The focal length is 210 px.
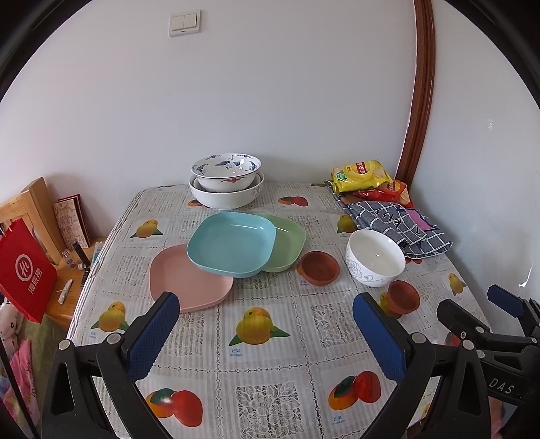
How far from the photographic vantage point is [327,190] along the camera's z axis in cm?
63.5

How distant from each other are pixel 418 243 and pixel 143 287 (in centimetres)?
61.6

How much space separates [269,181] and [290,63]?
0.391 metres

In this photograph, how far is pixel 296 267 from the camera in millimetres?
376

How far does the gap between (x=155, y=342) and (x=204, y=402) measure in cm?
20.1

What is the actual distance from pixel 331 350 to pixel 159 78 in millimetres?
746

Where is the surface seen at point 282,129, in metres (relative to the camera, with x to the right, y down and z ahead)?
(0.047, -0.318, 0.568)

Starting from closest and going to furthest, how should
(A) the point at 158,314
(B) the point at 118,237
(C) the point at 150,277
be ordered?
(A) the point at 158,314 → (C) the point at 150,277 → (B) the point at 118,237

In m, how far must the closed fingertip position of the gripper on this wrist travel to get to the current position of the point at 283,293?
0.219

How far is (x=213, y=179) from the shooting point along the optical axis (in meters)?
0.442

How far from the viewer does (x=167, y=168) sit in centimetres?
57.9

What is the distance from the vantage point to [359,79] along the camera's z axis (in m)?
0.476

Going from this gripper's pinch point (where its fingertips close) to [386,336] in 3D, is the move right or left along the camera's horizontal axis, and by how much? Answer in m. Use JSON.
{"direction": "right", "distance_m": 0.051}

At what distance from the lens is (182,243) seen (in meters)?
0.410

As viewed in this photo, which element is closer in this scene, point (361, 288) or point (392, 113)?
point (361, 288)

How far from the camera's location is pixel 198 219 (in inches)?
18.81

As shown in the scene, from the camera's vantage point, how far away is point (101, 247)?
1.819 ft

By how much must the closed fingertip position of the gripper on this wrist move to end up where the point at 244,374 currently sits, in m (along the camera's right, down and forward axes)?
(-0.029, 0.148, 0.097)

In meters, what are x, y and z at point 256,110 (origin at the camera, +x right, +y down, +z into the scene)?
(-0.029, -0.358, 0.523)

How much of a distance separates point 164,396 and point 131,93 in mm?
719

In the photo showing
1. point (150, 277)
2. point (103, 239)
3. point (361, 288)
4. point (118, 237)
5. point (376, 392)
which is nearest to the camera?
point (376, 392)

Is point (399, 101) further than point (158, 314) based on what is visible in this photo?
Yes

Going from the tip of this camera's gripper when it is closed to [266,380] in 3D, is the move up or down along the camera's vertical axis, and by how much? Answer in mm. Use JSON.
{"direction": "down", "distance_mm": 155}

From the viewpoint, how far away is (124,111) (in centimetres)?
43.5

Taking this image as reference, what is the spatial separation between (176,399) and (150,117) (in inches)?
26.32

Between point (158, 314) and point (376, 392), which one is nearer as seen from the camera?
point (158, 314)

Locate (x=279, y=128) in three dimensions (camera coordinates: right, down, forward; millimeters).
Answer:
(37, -319, 565)
